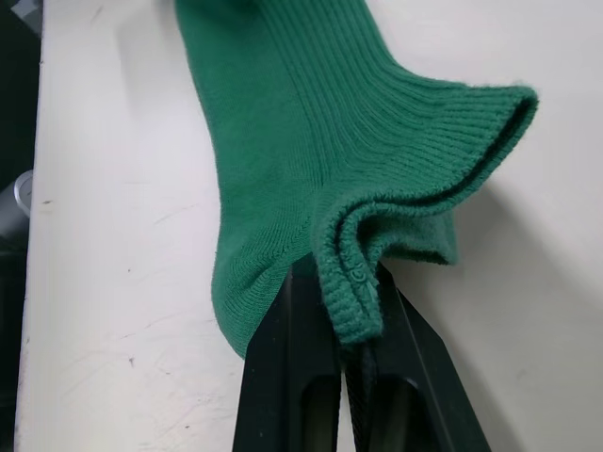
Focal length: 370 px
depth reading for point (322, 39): 5.6 inches
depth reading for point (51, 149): 7.9 inches
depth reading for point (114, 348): 5.7 inches
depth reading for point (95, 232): 6.7 inches
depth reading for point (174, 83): 7.4 inches
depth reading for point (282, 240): 4.4 inches
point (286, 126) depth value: 5.3 inches
